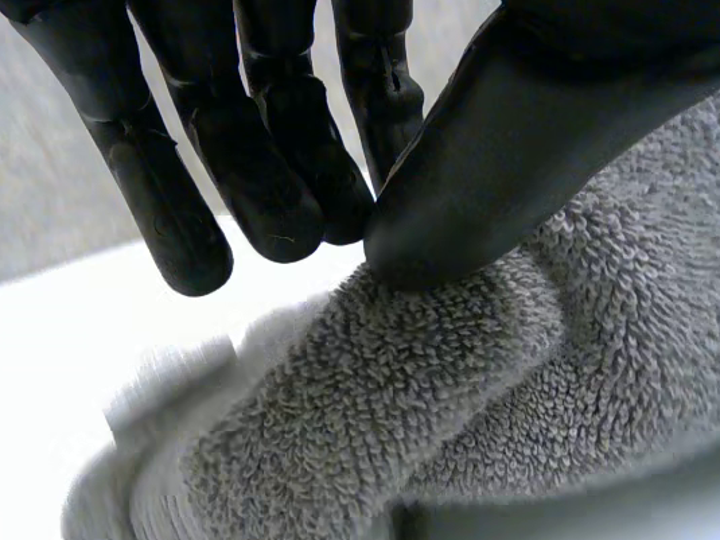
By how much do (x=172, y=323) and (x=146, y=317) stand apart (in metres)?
0.03

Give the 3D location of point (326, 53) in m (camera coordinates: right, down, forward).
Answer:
(-0.049, -0.316, 0.776)

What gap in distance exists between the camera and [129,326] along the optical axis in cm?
46.4

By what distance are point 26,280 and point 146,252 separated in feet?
0.44

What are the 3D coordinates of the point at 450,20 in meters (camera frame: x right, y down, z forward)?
(0.152, -0.420, 0.902)

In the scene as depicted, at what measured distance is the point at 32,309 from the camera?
1.697 ft

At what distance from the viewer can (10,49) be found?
0.56 m

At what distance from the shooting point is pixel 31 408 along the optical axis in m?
0.37

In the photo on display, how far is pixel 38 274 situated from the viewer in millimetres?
606

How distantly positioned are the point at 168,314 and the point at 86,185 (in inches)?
9.95

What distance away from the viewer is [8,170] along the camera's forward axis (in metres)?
0.58

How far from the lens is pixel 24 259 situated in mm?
601

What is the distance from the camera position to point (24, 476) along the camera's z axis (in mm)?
310

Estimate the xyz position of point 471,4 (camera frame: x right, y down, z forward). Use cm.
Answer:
(19.2, -45.8, 92.3)

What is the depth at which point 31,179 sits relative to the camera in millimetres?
591
